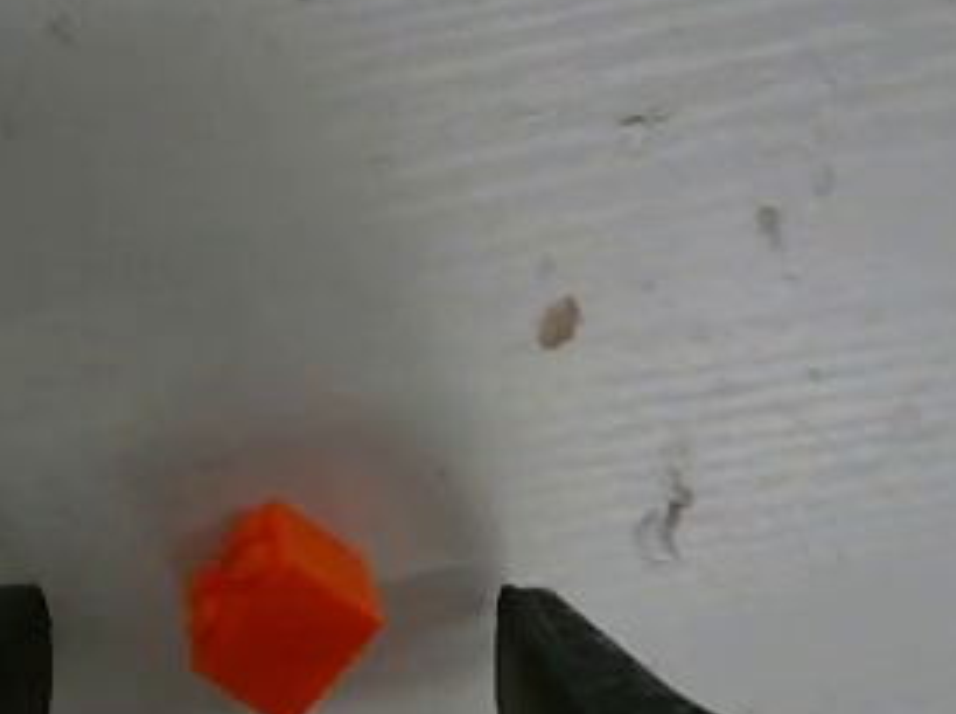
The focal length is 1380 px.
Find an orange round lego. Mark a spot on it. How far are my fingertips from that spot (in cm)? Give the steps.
Where the fingertips would meet: at (260, 617), depth ≈ 14.9 cm
Orange round lego: at (285, 607), depth ≈ 13.9 cm
Forward = object depth - fingertip depth = 13.9 - 14.9 = -1.0 cm
Right of the fingertips ≈ 0.3 cm
Down from the fingertips ≈ -0.2 cm
Distance = sqrt(forward^2 + right^2 + down^2) = sqrt((-1.0)^2 + 0.3^2 + (-0.2)^2) = 1.1 cm
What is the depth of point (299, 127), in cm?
13.6
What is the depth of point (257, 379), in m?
0.145
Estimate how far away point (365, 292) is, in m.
0.143
